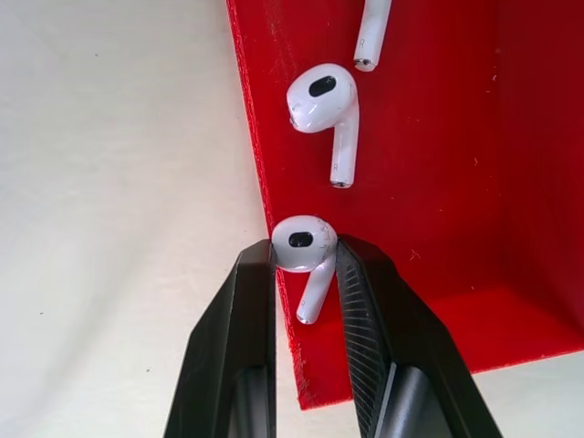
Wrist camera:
Find the depth of pixel <331, 119>. I need it in metres. -> 0.102
Give the depth of pixel <223, 245> relative to the camera. I need it in metres. -> 0.133
which of pixel <193, 350> and pixel <133, 77> does the camera see from farther away -> pixel <133, 77>
Checking: how far is pixel <217, 67> from pixel <193, 350> in metres? -> 0.093
Could you tell me how far apart pixel <223, 245> and pixel <96, 240> really are in metres? -> 0.046
What is the true 3D distance from pixel <331, 119> to pixel <133, 77> in metres? -> 0.070
